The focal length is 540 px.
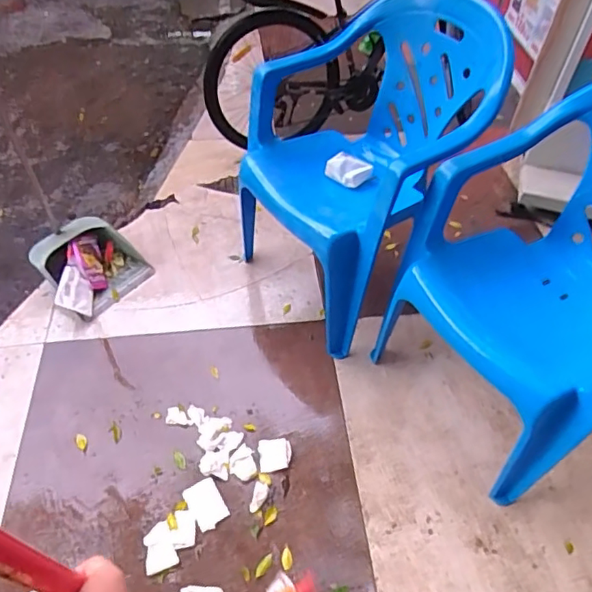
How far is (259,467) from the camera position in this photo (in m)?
1.206

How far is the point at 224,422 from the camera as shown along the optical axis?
50.16 inches

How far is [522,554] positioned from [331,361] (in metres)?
0.593

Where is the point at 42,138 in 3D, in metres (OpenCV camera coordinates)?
(-1.162, -0.723, 2.464)

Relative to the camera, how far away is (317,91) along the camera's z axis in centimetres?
225.9

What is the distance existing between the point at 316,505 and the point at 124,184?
1.667 m

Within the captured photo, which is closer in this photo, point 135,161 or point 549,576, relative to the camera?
point 549,576

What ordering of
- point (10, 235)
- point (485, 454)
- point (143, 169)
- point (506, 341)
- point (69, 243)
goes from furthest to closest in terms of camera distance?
point (143, 169) → point (10, 235) → point (69, 243) → point (485, 454) → point (506, 341)

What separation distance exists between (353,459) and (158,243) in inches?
34.04

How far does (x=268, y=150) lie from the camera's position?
52.77 inches

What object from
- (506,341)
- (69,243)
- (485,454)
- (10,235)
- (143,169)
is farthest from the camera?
(143,169)

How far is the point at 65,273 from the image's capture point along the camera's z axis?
1.472 metres

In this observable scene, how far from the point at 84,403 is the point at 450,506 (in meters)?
0.885

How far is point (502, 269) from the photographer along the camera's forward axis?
3.863ft

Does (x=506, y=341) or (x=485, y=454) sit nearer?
(x=506, y=341)

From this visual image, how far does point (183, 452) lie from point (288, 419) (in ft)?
0.830

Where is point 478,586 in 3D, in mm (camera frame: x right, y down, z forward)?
(364, 579, 1068)

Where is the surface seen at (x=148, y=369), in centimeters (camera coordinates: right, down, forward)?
(-37.9, 18.8, 137.4)

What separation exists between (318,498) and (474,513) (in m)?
0.336

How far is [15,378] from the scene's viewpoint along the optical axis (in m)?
1.348

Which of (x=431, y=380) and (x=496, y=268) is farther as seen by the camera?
(x=431, y=380)

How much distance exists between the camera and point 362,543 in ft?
3.653

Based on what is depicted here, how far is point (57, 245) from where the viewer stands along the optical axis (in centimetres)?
151.5
